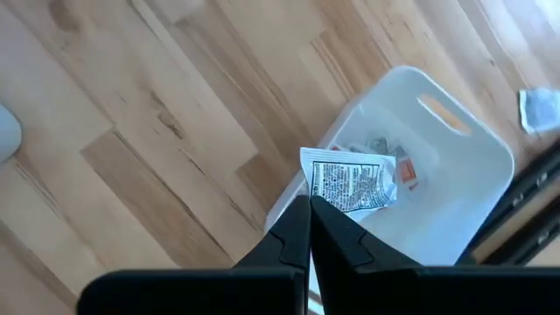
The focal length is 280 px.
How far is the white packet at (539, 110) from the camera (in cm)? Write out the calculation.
Physical span ≈ 5.0 cm
Edge pixels: (539, 88), (539, 131)
Span in pixels = 131 - 88 = 43 px
Distance from the camera = focal length × physical span / span in pixels = 280 × 5.0 / 43 = 32.6 cm
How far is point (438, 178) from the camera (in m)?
0.28
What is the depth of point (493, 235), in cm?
32.5
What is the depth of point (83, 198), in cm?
26.2
